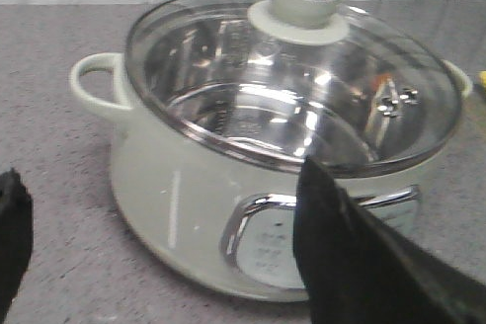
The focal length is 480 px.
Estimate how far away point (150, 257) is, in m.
0.366
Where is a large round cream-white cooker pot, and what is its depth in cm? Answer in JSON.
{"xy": [186, 212], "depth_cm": 30.1}
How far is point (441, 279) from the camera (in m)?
0.072
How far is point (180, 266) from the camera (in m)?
0.324
